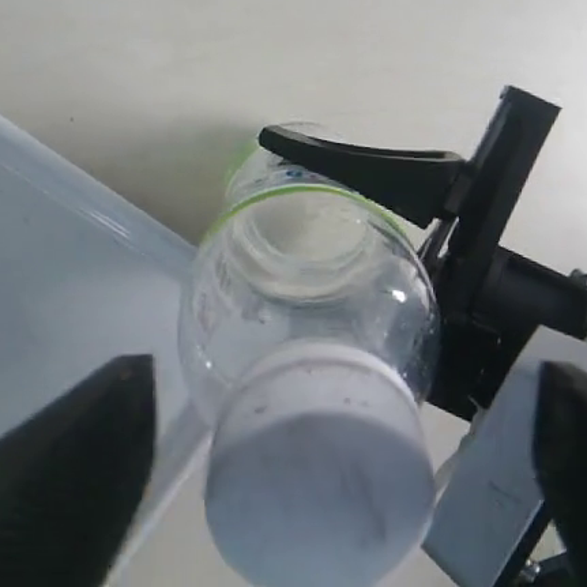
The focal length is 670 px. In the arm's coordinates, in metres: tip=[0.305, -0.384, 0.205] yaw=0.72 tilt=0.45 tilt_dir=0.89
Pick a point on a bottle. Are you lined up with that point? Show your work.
Bottle: at (326, 456)
Where the gripper would land: (355, 408)
Gap right in the picture ~ -0.011 m
Gap up in the picture ~ 0.002 m
Picture right, in the arm's axes = (cos(yaw), sin(yaw)) = (cos(0.72), sin(0.72)) = (0.752, 0.659)
Picture up, in the arm's axes = (-sin(yaw), cos(yaw)) = (-0.659, 0.752)
Move = gap right * picture right + gap up * picture up = -0.011 * (0.752, 0.659) + 0.002 * (-0.659, 0.752) = (-0.010, -0.006) m
Goal = tip + move = (0.305, -0.384) + (-0.010, -0.006) = (0.295, -0.390) m
Length of the move = sqrt((-0.010)**2 + (-0.006)**2) = 0.012 m
Lined up (within 0.02 m)? 0.012 < 0.02, so yes
